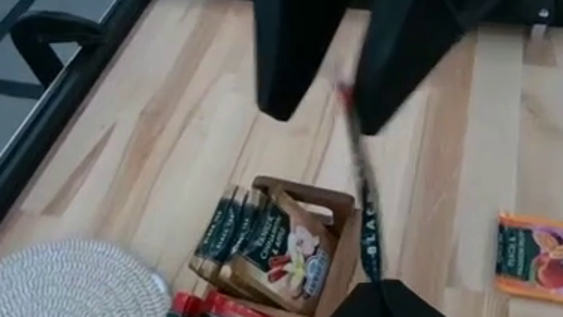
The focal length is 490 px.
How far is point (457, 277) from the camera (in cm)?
34.2
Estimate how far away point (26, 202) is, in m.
0.402
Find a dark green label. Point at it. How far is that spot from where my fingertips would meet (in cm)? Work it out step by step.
Where the fingertips would meet: at (382, 306), depth ≈ 11.0 cm
Dark green label: at (518, 248), depth ≈ 34.7 cm
Forward = object depth − fingertip depth = 34.7 − 11.0 = 23.7 cm
Right of the fingertips ≈ 12.0 cm
Down from the fingertips ≈ 0.1 cm
Total distance = √(forward² + right² + down²) = √(23.7² + 12.0² + 0.1²) = 26.6 cm
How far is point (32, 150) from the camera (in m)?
0.418
